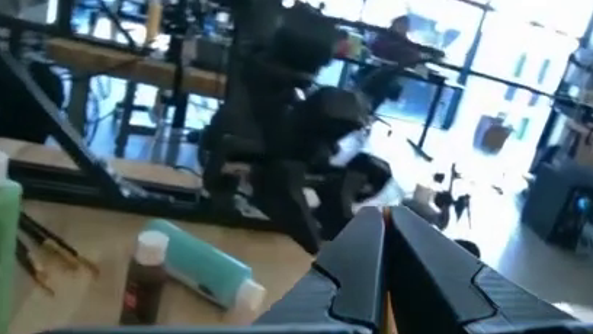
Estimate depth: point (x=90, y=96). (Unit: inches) Close to 65.9 inches.
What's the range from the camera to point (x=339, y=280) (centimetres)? Depth: 6.9 centimetres.
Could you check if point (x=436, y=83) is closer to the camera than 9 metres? yes
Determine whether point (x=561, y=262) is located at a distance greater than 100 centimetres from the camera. yes
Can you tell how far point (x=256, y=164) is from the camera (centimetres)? Estimated at 41.0 centimetres.
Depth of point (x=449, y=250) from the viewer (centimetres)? Roughly 7.8 centimetres from the viewpoint.
